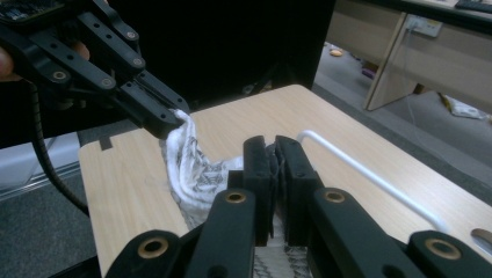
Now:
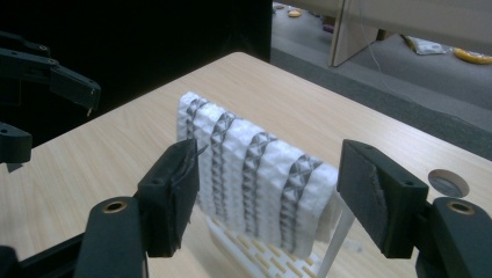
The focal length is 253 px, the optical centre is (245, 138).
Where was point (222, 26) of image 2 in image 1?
[272, 53]
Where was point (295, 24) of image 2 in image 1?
[335, 63]
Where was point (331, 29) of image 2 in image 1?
[370, 74]
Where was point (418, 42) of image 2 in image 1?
[455, 103]
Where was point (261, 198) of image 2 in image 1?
hidden
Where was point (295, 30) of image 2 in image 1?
[334, 68]
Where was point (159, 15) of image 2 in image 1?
[221, 35]
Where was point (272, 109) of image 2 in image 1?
[328, 143]
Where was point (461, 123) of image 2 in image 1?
[491, 191]
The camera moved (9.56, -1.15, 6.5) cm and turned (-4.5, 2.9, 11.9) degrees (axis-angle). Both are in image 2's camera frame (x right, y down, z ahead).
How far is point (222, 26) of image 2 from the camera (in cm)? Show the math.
Match in image 1: (272, 53)
Lens distortion: small
With the camera's turn undone = (272, 53) rotated by (4.5, -2.9, -11.9) degrees = (239, 28)
Parallax in x = 239 - 222 = 17 px
Pixels from centre = 239 - 245 = -6 px
Depth = (focal length × move right - pixels from centre × move ahead) / parallax = (253 × 9.56 - (-6) × 6.5) / 17 = (2418.68 - (-39)) / 17 = 2457.68 / 17 = 144.6 cm
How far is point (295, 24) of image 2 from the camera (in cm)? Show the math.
Match in image 1: (335, 63)
Lens distortion: small
With the camera's turn undone = (335, 63) rotated by (4.5, -2.9, -11.9) degrees = (304, 26)
Parallax in x = 304 - 295 = 9 px, too small to triangulate
Depth by eye ≈ 229.9 cm
